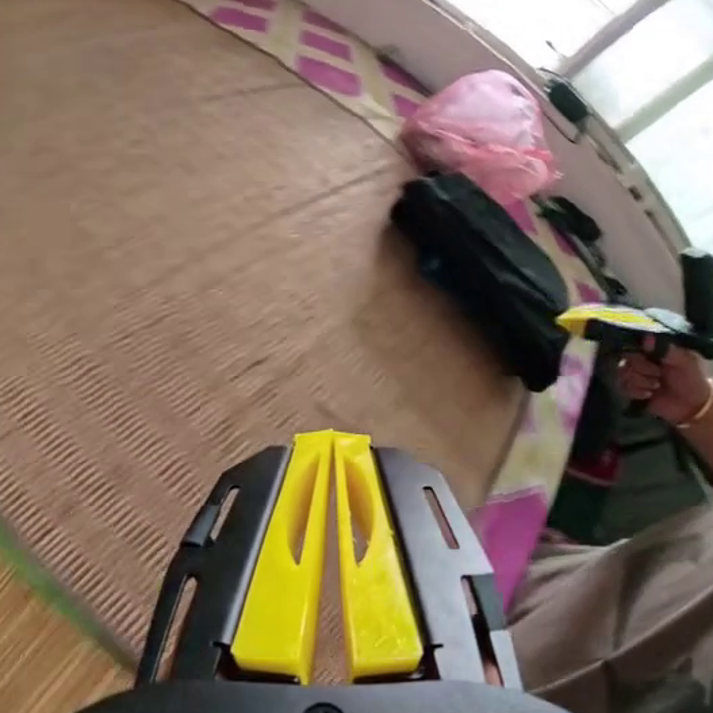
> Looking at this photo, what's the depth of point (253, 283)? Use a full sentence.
From where the picture was taken, point (253, 283) is about 0.525 metres away.
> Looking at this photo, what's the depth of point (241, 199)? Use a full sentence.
From where the picture was taken, point (241, 199) is about 0.588 metres away.
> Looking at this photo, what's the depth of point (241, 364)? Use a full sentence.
From where the picture was taken, point (241, 364) is about 0.451 metres away.
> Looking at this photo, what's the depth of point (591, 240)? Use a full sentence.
From where the picture was taken, point (591, 240) is about 1.328 metres away.
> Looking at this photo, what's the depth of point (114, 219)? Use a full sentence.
From where the picture was taken, point (114, 219) is about 0.462 metres away.
